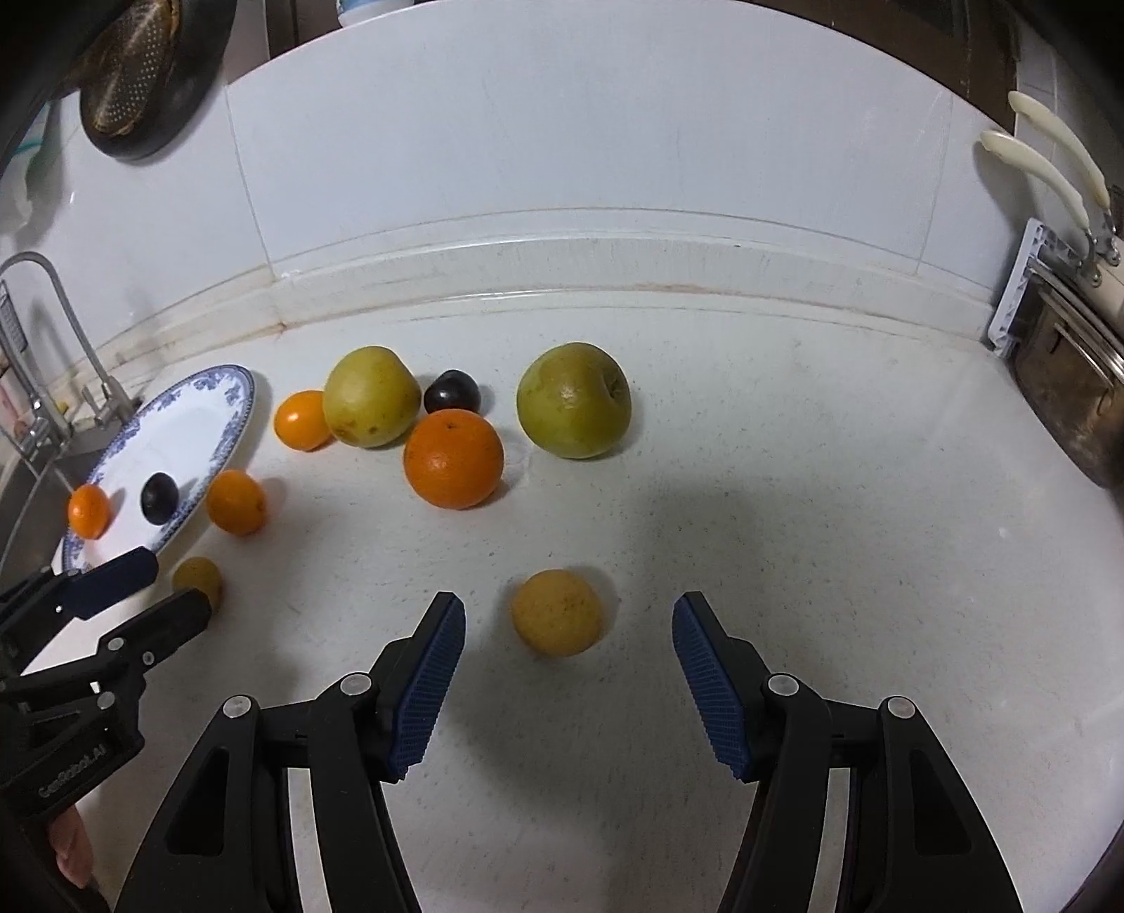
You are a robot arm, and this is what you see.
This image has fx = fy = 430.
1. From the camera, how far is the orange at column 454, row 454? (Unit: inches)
6.2 in, roughly.
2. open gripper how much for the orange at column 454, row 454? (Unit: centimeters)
Just about 4.0 cm.
